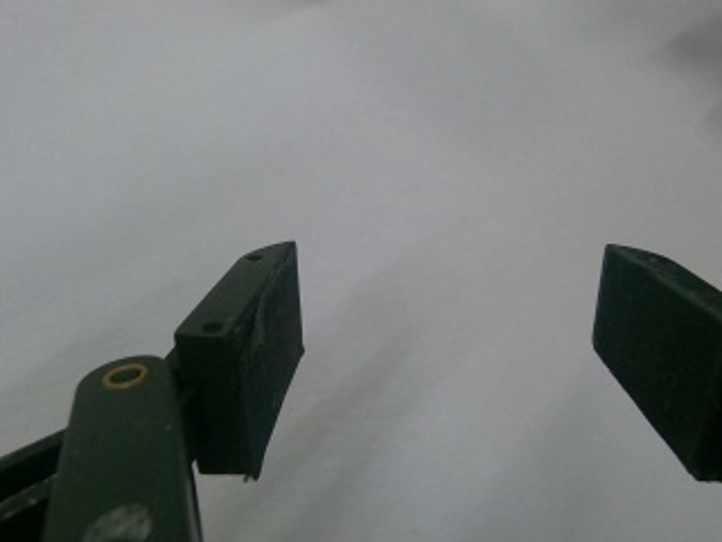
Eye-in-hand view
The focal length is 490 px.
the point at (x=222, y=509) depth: 13.2cm
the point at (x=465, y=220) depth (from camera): 19.7cm
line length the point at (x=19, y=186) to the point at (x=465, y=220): 15.9cm
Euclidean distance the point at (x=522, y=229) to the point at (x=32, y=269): 17.3cm
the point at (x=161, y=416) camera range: 6.3cm
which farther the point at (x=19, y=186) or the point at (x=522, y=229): the point at (x=522, y=229)
